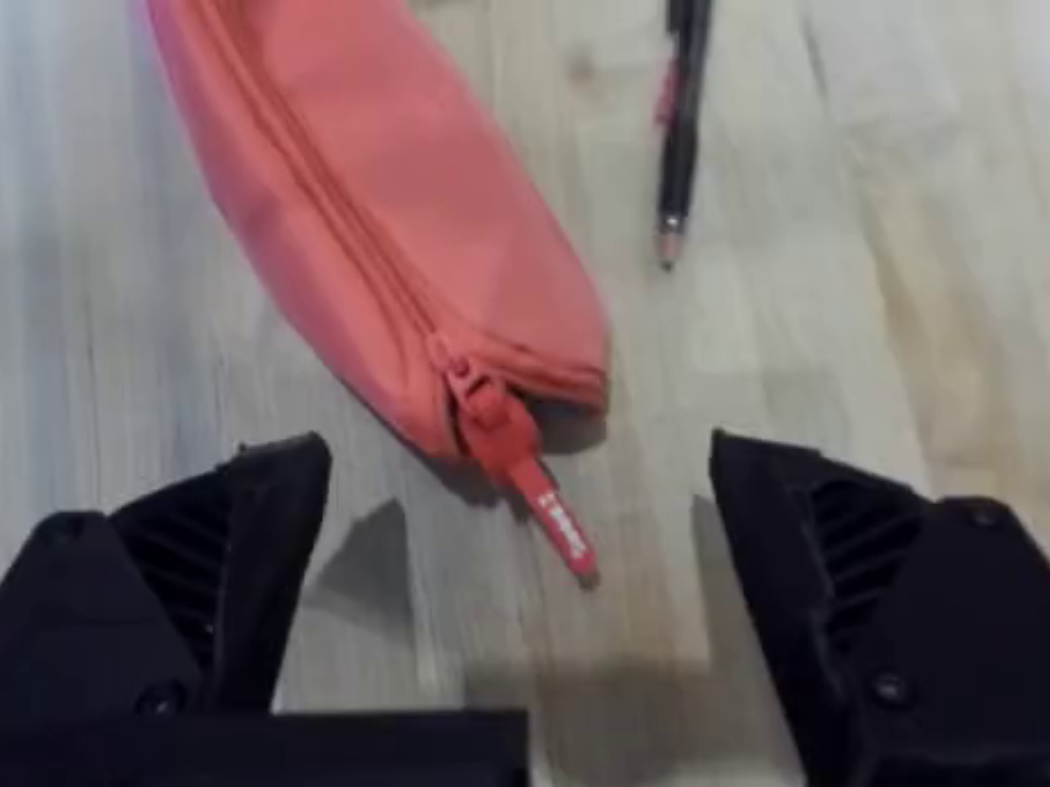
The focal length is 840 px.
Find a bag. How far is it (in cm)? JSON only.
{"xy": [385, 213], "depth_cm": 22.5}
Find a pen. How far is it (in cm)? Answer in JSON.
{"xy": [691, 90], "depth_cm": 29.6}
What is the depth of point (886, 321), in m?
0.283
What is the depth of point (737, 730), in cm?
26.1
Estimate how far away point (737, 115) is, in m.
0.300
